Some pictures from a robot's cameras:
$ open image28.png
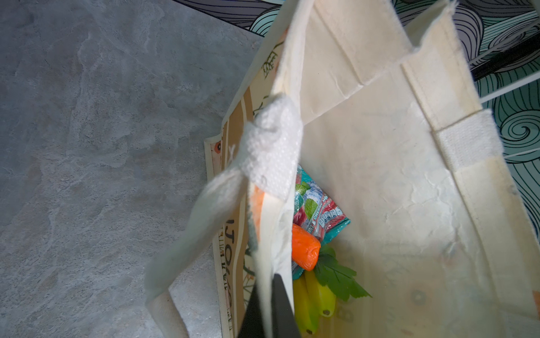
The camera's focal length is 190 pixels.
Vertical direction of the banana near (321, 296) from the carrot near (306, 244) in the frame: down
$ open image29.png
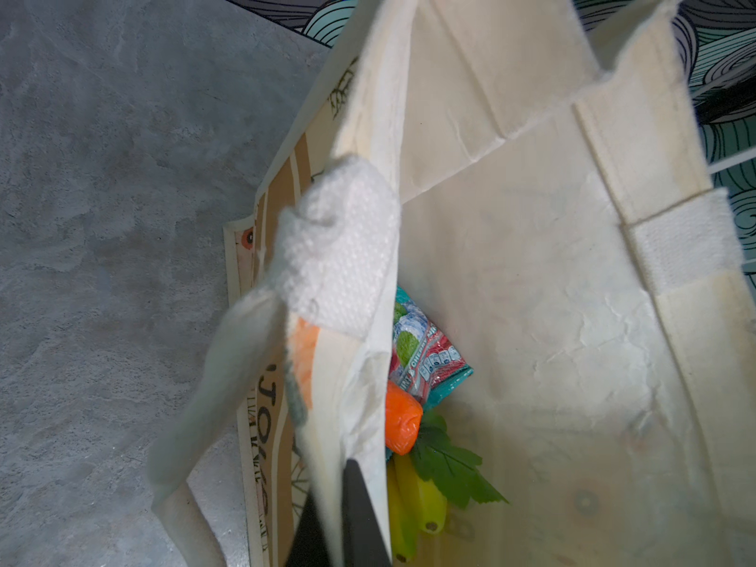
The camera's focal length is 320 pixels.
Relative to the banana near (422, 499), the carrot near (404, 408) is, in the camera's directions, 0.4in to the left, 2.0in up and 0.5in forward.
